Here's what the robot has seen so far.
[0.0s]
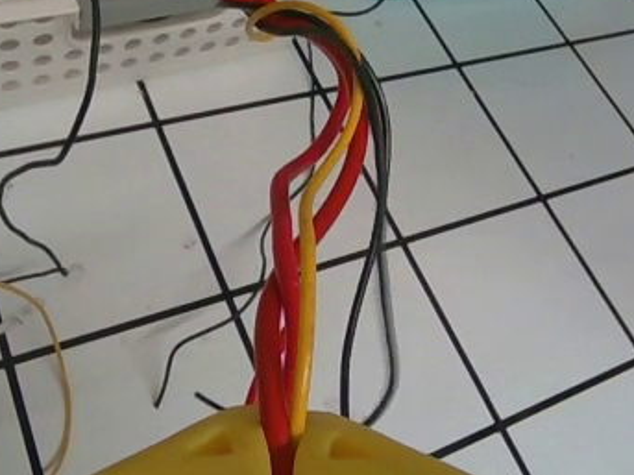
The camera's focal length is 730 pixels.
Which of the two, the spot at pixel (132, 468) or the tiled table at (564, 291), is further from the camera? The tiled table at (564, 291).
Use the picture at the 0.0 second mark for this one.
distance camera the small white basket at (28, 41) 0.302 m.
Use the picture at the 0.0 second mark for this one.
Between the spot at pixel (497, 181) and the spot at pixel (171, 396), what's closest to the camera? The spot at pixel (171, 396).
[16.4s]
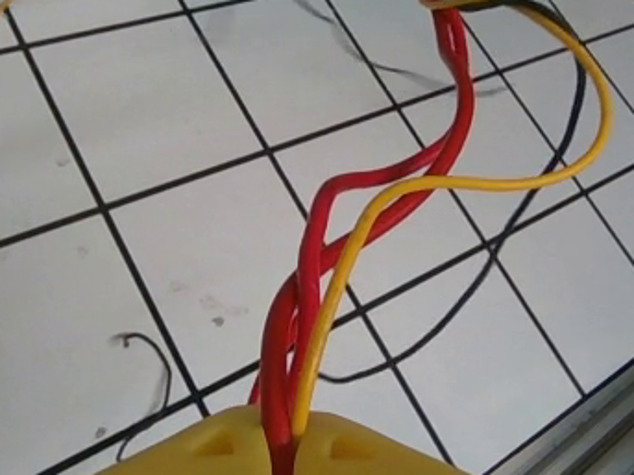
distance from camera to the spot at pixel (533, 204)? 0.470 m.
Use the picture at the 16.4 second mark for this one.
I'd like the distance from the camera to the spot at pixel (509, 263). 0.442 m.
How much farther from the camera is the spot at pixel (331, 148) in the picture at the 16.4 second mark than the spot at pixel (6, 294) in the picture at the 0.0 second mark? 0.114 m.
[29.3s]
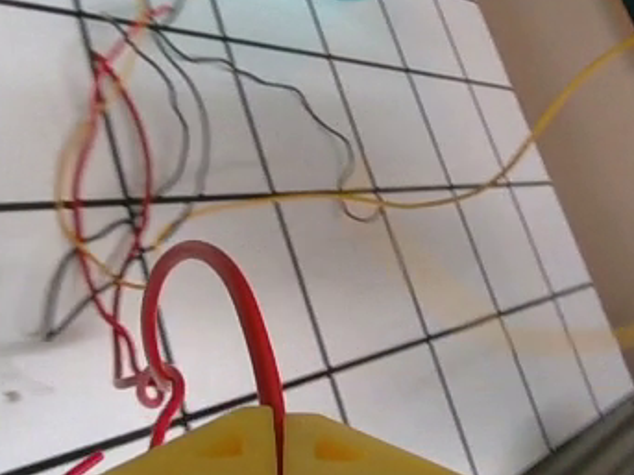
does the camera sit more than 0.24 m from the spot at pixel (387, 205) Yes.
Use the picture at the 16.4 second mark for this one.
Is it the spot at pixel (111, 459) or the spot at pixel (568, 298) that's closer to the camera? The spot at pixel (111, 459).
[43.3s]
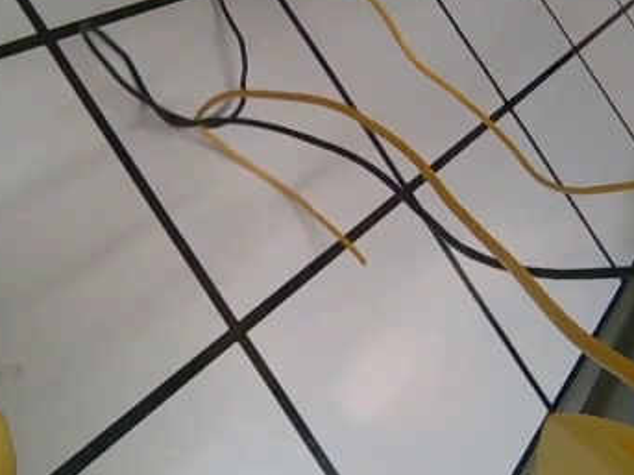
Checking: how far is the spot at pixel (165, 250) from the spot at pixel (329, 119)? 0.091 m.
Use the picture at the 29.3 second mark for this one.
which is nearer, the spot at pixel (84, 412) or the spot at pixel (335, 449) The spot at pixel (335, 449).
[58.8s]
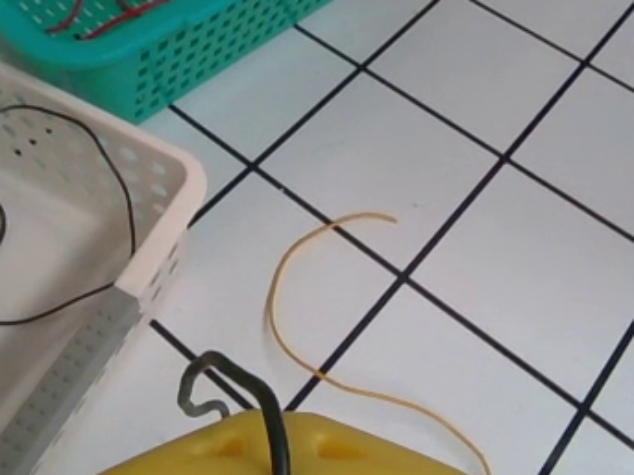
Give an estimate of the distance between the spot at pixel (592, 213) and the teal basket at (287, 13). 0.202 m.
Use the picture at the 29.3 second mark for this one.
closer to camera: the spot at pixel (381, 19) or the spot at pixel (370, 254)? The spot at pixel (370, 254).
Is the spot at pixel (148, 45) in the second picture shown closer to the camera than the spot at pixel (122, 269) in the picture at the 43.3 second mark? No.
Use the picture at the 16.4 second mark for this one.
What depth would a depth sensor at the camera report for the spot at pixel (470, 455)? 0.379 m.
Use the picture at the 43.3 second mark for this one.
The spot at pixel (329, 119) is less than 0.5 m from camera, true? Yes.
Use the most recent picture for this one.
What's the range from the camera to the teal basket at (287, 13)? 0.417 m.
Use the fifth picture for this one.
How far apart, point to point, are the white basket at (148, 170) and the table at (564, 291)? 0.213 m.
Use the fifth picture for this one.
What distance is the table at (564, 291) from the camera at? 0.376 m.
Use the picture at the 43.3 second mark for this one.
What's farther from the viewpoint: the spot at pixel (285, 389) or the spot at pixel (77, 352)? The spot at pixel (285, 389).
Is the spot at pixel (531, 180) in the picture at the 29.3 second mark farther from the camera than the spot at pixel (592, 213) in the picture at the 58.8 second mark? Yes.
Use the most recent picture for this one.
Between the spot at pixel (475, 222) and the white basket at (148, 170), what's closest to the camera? The white basket at (148, 170).
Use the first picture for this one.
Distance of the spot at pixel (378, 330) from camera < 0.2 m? No.
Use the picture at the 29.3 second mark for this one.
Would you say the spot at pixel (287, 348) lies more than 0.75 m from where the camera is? No.
